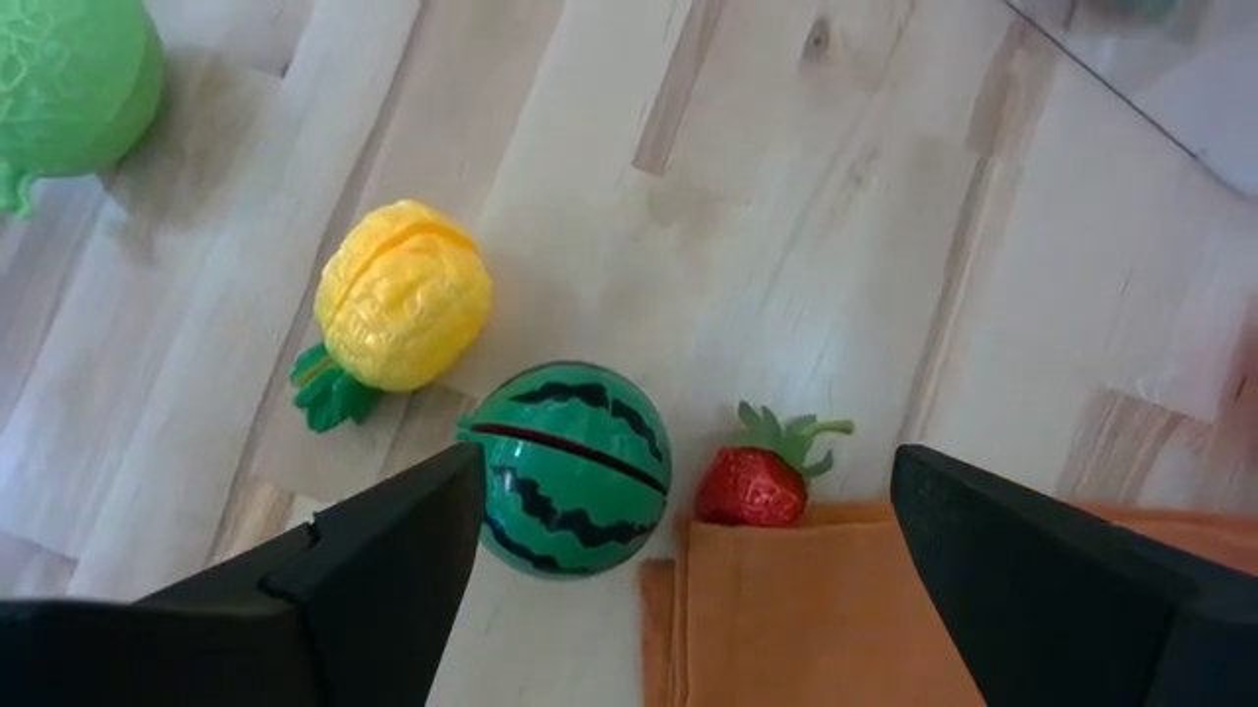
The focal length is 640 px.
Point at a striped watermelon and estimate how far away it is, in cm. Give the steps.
Pixel: (571, 468)
Opposite edges: (543, 363), (595, 573)
Size in pixels = sqrt((595 - 543)^2 + (573 - 363)^2) = 216 px
Actual size: about 5.9 cm
Distance = focal length * actual size / size in pixels = 640 * 5.9 / 216 = 17.5 cm
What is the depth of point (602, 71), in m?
0.23
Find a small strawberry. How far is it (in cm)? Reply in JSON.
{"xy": [757, 482], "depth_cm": 19.0}
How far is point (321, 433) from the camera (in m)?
0.21
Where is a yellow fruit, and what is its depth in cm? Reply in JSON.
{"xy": [403, 295], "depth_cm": 18.1}
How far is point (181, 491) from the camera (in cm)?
22.3
